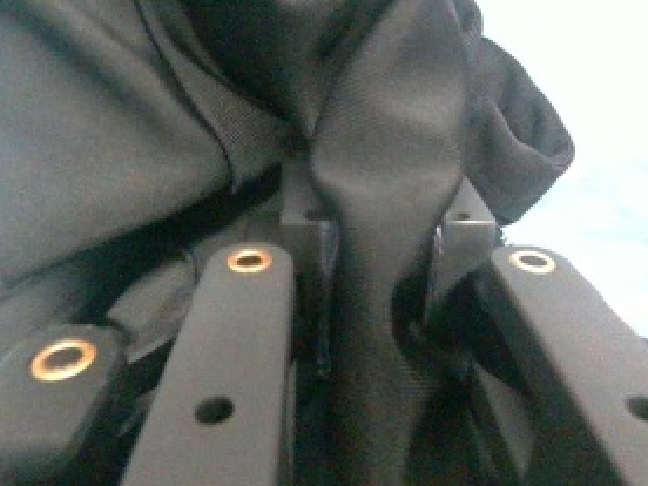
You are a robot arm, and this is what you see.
Find the depth of pixel (118, 172). A rough figure will do. Answer: 10 cm
Report the depth value at pixel (395, 83). A rough figure will do. Answer: 9 cm
distance from camera to pixel (407, 123)? A rough figure will do. Answer: 9 cm
Where along the depth axis is pixel (238, 264), counting from the camera? A rough figure will do. Answer: 8 cm
Compute the depth of pixel (421, 83) in camera coordinates. A rough figure will do. Answer: 9 cm
